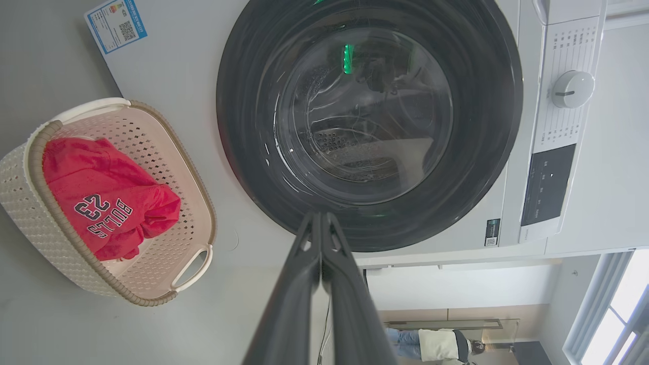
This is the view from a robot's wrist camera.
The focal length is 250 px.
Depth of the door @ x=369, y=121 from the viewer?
45.4 cm
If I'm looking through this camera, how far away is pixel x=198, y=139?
46.1 cm
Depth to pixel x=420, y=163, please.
44.6 cm
